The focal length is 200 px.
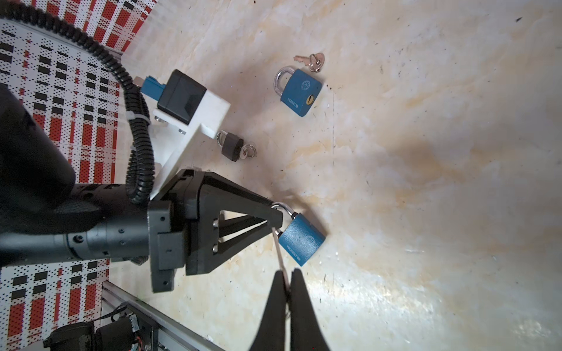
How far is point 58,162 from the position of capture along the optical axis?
12.4cm

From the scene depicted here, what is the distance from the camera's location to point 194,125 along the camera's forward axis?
149mm

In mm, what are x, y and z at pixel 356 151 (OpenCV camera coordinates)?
(66, -17, 182)

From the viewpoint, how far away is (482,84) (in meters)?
0.14

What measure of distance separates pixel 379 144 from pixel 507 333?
0.14 m

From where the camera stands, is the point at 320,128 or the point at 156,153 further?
the point at 320,128

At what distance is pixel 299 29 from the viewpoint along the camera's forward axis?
0.764 ft

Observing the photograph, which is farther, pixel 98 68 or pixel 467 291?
pixel 98 68

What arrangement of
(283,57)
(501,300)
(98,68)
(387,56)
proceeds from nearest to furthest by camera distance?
(501,300), (387,56), (283,57), (98,68)

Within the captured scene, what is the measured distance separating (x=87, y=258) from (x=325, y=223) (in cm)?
19.4

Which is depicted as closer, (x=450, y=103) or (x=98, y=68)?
(x=450, y=103)

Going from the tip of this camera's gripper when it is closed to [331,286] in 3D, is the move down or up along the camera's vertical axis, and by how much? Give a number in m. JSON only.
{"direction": "down", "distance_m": 0.051}

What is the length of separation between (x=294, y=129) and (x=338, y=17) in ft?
0.38

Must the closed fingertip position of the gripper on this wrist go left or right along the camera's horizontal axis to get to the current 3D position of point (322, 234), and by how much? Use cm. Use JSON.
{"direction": "right", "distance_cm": 3.7}

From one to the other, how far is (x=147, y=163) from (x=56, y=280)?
29.40 inches

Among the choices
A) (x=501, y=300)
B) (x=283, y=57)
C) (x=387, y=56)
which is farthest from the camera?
(x=283, y=57)

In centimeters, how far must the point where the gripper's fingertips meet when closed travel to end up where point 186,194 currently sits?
9.4

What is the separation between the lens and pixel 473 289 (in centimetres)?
13.0

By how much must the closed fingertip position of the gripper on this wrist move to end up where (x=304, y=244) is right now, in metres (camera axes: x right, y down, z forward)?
(0.020, 0.014, 0.094)

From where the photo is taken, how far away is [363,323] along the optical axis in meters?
0.17

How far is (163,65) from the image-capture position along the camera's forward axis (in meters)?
0.47

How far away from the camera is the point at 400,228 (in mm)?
157

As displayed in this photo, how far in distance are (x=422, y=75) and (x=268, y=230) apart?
0.592 feet

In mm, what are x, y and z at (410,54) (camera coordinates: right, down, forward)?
(103, -91, 162)

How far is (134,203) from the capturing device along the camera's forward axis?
0.480 feet

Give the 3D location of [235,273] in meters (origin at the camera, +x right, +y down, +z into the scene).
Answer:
(-0.067, 0.130, 0.266)

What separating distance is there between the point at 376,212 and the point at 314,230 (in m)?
0.06
